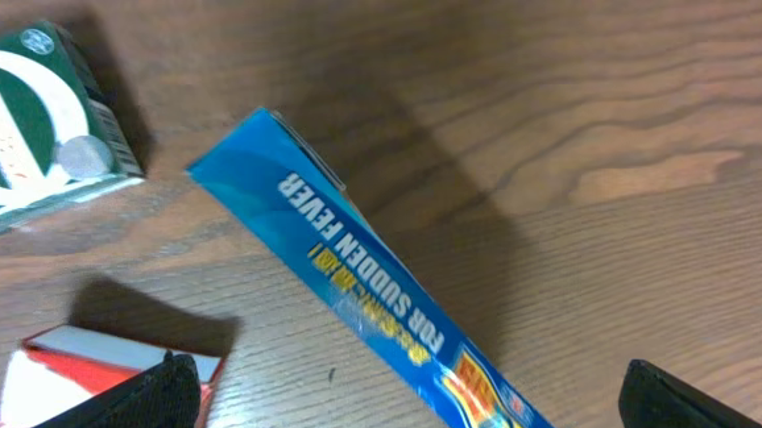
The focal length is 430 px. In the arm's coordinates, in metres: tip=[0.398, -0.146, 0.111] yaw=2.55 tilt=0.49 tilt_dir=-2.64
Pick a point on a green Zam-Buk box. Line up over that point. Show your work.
Green Zam-Buk box: pixel (62, 158)
Spot straight below the gripper: (390, 365)
Offset right in the picture ≈ -0.114 m
Offset up in the picture ≈ 0.063 m
Picture right, in the arm's axes = (cos(yaw), sin(yaw)) = (cos(2.55), sin(2.55)) = (-0.830, 0.558)
Picture up, in the arm's axes = (-sin(yaw), cos(yaw)) = (-0.558, -0.830)
Move = offset right × picture right + offset up × picture up = -0.114 × (-0.830, 0.558) + 0.063 × (-0.558, -0.830) = (0.059, -0.116) m
Target = tip + move = (0.398, -0.146) + (0.059, -0.116) = (0.457, -0.262) m
Length of the move = √(0.059² + (-0.116)²) = 0.130 m
Lined up to begin with (within 0.02 m)? 0.130 ≥ 0.02, so no
